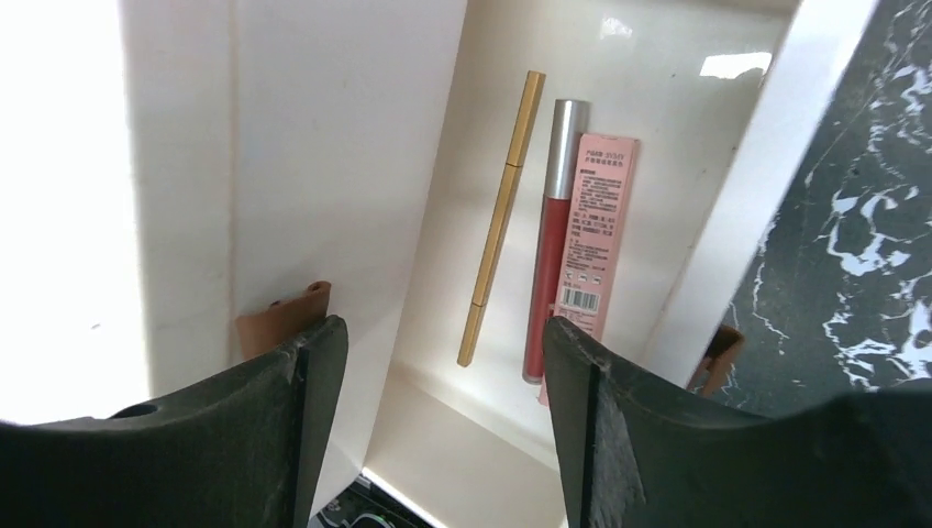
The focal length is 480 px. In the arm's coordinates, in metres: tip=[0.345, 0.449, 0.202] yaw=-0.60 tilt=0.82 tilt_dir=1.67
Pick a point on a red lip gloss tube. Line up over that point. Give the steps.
Red lip gloss tube: at (570, 110)
Spot straight below the gripper: (545, 268)
Error right in the image ≈ 0.008 m
Error up in the image ≈ 0.066 m
Image right, in the arm's axes = (cos(yaw), sin(yaw)) = (cos(-0.60), sin(-0.60)) = (0.825, -0.565)
Image up, in the arm's axes = (-sin(yaw), cos(yaw)) = (0.565, 0.825)
Move = error right · image right + error up · image up = 0.008 · (0.825, -0.565) + 0.066 · (0.565, 0.825) = (0.044, 0.050) m
Target = tip + move = (0.345, 0.449) + (0.044, 0.050) = (0.389, 0.499) m
Length of the move = √(0.044² + 0.050²) = 0.067 m
Lined up before the move (within 0.02 m)? 0.067 ≥ 0.02, so no
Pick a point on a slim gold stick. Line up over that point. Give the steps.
Slim gold stick: at (535, 77)
Spot straight below the gripper: (545, 268)
Error right in the image ≈ -0.011 m
Error up in the image ≈ 0.080 m
Image right, in the arm's axes = (cos(yaw), sin(yaw)) = (cos(-0.60), sin(-0.60)) = (0.825, -0.565)
Image up, in the arm's axes = (-sin(yaw), cos(yaw)) = (0.565, 0.825)
Move = error right · image right + error up · image up = -0.011 · (0.825, -0.565) + 0.080 · (0.565, 0.825) = (0.036, 0.072) m
Target = tip + move = (0.345, 0.449) + (0.036, 0.072) = (0.381, 0.521) m
Length of the move = √(0.036² + 0.072²) = 0.080 m
Lined up before the move (within 0.02 m)? 0.080 ≥ 0.02, so no
